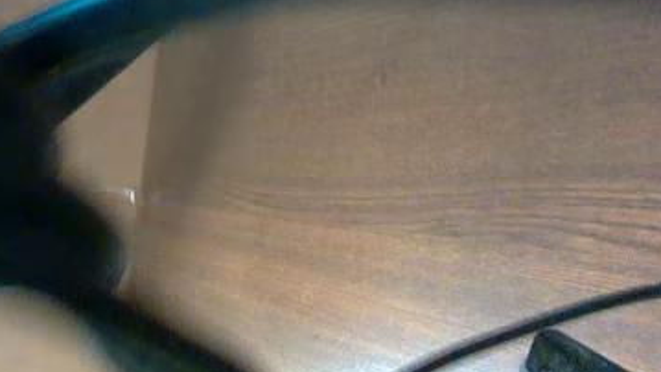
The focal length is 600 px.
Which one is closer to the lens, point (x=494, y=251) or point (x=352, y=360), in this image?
point (x=494, y=251)
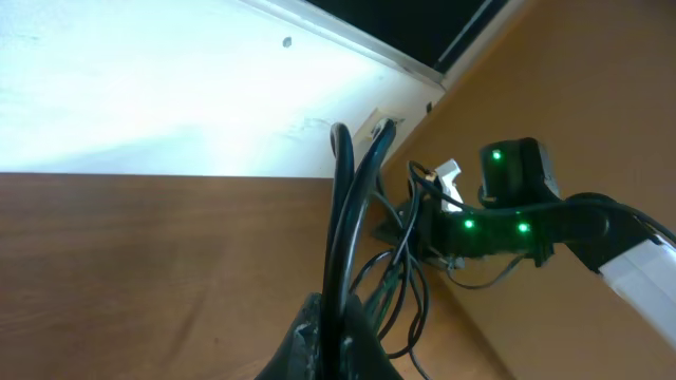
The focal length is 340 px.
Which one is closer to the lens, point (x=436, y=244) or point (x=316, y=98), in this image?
point (x=436, y=244)
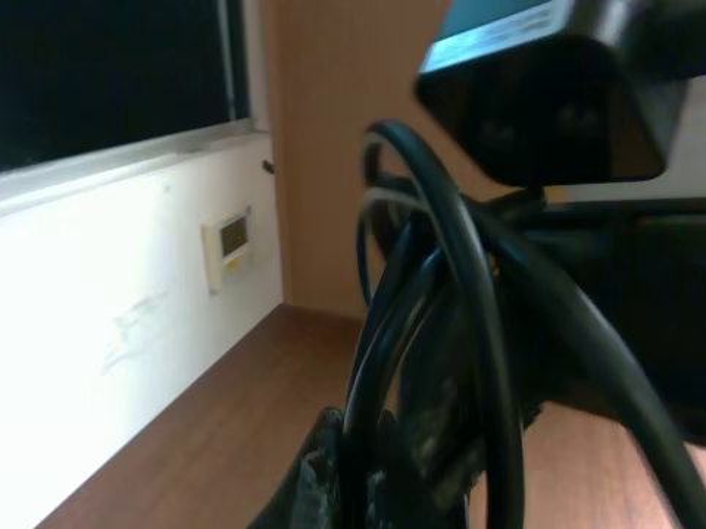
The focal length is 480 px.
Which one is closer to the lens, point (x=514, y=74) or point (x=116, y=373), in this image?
point (x=514, y=74)
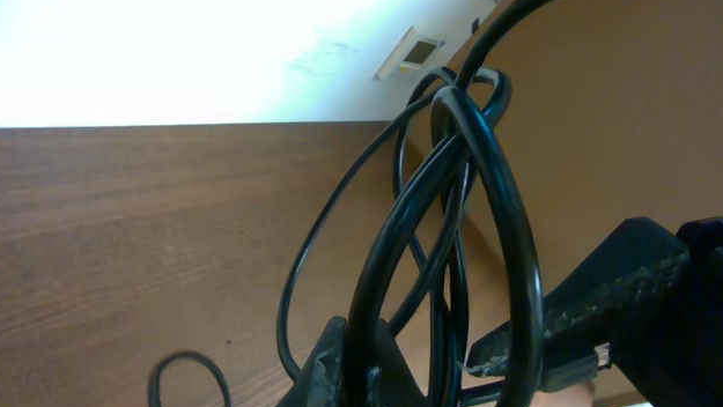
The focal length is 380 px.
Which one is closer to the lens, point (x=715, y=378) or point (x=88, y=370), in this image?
point (x=715, y=378)
